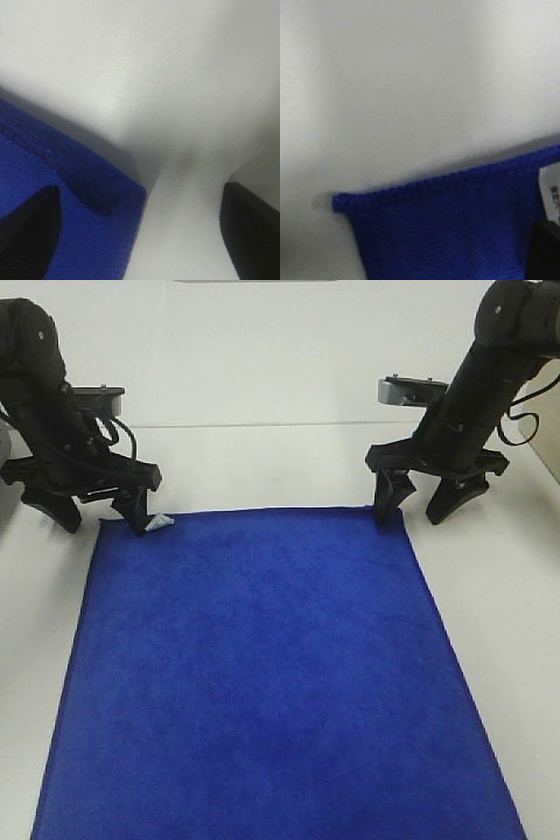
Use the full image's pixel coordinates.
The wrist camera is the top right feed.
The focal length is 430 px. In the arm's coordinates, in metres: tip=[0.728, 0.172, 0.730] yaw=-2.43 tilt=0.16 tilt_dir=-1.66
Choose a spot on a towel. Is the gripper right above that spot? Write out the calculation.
Towel: at (470, 265)
Going straight down, the gripper lands at: (398, 254)
Error right in the picture ≈ 0.020 m
Error up in the picture ≈ -0.003 m
Picture right, in the arm's axes = (cos(yaw), sin(yaw)) = (cos(-2.43), sin(-2.43)) = (-0.757, -0.653)
Picture up, in the arm's axes = (-sin(yaw), cos(yaw)) = (0.653, -0.757)
Move = error right × picture right + error up × picture up = 0.020 × (-0.757, -0.653) + (-0.003) × (0.653, -0.757) = (-0.017, -0.011) m
New position = tip + move = (0.728, 0.172) + (-0.017, -0.011) = (0.711, 0.161) m
Distance to move = √((-0.017)² + (-0.011)²) = 0.02025 m
Lined up (within 0.02 m)? 0.02025 ≥ 0.02, so no
